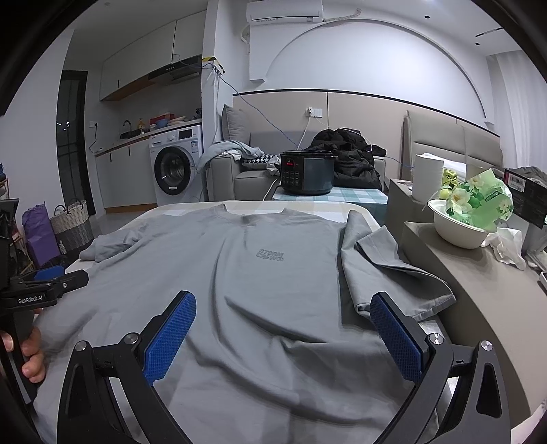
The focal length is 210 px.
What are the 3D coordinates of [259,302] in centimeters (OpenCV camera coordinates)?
(-3.0, 8.5, 25.2)

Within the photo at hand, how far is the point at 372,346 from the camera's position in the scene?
0.172m

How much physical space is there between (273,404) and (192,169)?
2214mm

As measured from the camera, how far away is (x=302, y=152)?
1.001 meters

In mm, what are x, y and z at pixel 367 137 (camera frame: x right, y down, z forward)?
(1031, -1200, 2241)

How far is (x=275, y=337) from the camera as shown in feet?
0.668

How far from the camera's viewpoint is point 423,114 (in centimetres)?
188.8

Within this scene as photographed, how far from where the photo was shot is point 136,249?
0.396m

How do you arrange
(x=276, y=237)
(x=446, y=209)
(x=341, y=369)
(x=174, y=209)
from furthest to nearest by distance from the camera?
(x=174, y=209) > (x=276, y=237) > (x=446, y=209) > (x=341, y=369)

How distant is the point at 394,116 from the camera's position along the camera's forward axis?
205.8 cm

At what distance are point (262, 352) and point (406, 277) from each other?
222 mm

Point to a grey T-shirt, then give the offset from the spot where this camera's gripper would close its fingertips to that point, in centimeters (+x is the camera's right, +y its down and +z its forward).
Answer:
(273,273), offset (-1.6, 2.2, 18.1)

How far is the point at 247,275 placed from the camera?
306mm

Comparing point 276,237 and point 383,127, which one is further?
point 383,127

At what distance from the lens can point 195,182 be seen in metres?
2.015

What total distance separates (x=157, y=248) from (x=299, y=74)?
102.53 inches

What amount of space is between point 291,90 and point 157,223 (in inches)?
94.29
